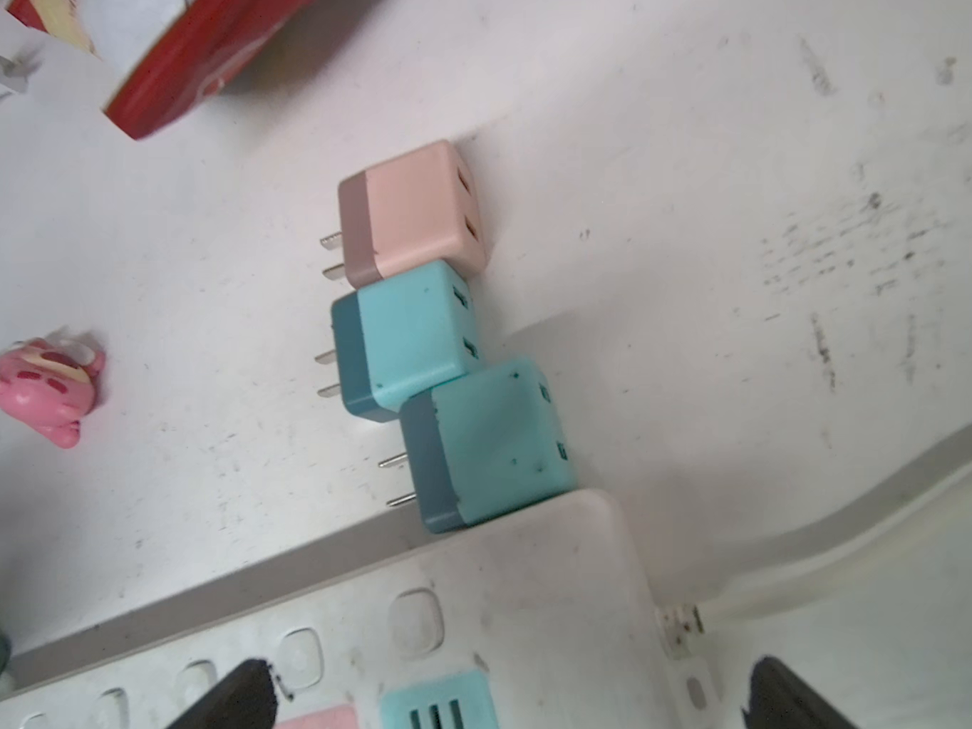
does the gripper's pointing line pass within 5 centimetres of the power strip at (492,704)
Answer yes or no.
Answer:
Yes
